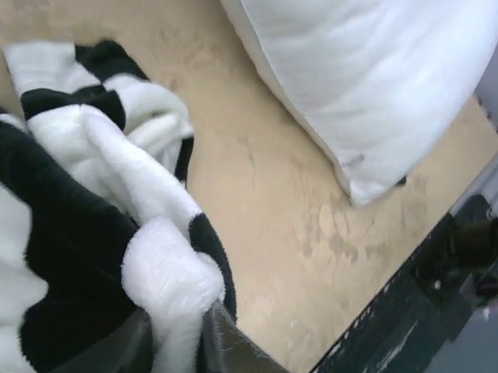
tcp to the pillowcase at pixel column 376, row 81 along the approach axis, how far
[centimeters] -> 28.9
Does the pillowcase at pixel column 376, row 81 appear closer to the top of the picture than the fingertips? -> yes
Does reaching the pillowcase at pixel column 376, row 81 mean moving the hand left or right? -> right
